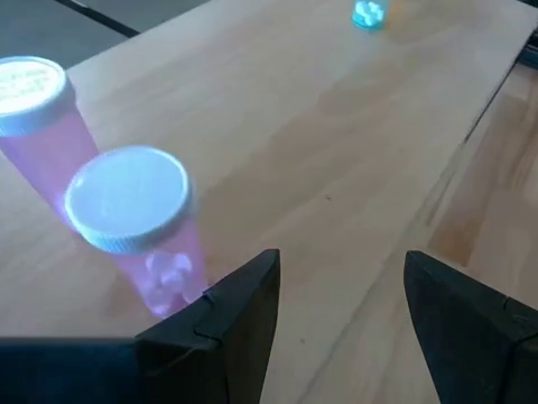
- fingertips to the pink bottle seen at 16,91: 10.3 centimetres
